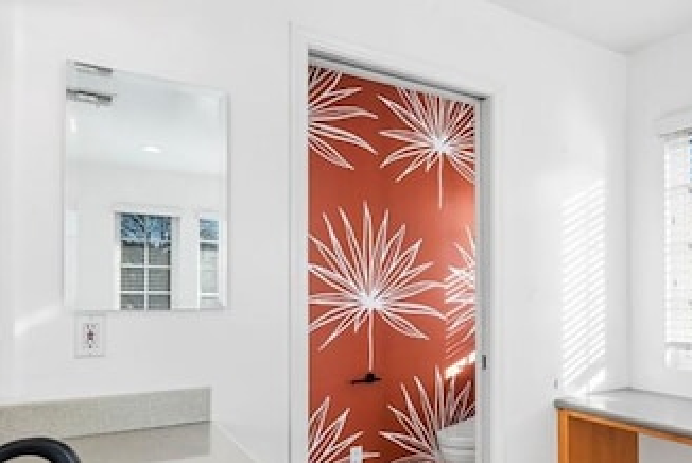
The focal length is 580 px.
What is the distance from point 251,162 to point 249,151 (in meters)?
0.03

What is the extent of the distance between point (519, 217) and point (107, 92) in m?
1.59

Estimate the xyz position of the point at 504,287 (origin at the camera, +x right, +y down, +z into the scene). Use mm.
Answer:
(682, 243, 2372)

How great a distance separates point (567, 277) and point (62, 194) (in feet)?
6.54

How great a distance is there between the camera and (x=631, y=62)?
2882 millimetres

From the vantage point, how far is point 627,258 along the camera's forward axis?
2.77m

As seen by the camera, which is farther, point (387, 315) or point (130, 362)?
point (387, 315)

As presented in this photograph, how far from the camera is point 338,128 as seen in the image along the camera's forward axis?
128 inches

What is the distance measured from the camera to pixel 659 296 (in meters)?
2.60

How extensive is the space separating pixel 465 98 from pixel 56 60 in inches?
59.7

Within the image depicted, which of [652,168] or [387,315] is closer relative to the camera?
[652,168]

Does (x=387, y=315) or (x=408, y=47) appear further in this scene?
(x=387, y=315)

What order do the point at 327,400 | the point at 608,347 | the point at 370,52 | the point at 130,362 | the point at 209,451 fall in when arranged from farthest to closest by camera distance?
the point at 327,400, the point at 608,347, the point at 370,52, the point at 130,362, the point at 209,451

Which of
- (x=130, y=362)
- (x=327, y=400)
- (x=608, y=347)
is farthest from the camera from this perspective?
(x=327, y=400)

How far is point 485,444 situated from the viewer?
232cm

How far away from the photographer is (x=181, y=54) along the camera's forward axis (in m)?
1.86

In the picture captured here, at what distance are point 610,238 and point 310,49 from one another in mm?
1686

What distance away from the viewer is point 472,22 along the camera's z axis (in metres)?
2.44

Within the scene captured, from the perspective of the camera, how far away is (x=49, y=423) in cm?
156

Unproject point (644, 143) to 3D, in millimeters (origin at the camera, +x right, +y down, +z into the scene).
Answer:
(1517, -446, 2765)

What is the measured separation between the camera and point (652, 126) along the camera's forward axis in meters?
2.72

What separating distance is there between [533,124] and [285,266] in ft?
4.44

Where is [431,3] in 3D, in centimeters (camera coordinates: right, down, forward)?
(36, -90, 235)
